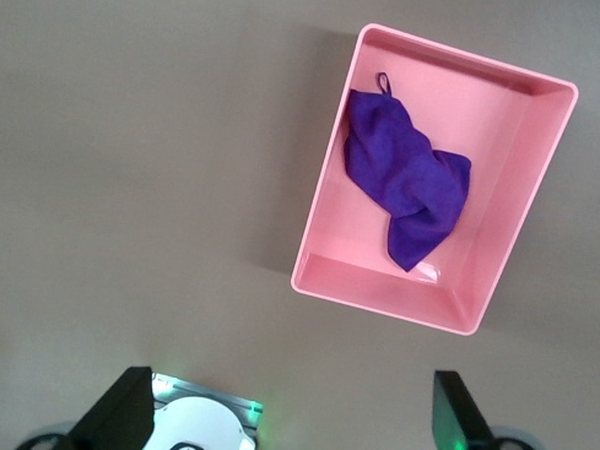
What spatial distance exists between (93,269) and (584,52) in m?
0.731

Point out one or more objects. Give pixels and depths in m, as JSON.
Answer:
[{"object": "cloth", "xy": [407, 173], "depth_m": 0.583}, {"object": "pink bin", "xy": [511, 218], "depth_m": 0.551}]

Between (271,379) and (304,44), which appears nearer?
(304,44)

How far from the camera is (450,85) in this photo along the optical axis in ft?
1.903

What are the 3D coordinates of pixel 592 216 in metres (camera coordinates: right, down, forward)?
(0.399, -0.011, 0.622)

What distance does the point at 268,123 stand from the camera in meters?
0.620

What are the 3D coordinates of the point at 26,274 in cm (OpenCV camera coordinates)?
(-40.9, 7.3, 73.7)

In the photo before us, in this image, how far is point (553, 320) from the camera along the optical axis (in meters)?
0.682

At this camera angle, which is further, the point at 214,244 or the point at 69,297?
the point at 69,297

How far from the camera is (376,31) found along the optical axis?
1.618 ft

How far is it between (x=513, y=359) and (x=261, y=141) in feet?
1.637

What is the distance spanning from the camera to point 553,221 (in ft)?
2.066

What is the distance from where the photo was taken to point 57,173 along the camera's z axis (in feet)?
2.210

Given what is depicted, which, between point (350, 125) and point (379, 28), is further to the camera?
point (350, 125)

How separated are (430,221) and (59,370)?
0.635m

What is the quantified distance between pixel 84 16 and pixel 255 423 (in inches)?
25.71

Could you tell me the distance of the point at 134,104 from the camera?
2.060 feet

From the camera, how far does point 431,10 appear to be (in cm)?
55.3
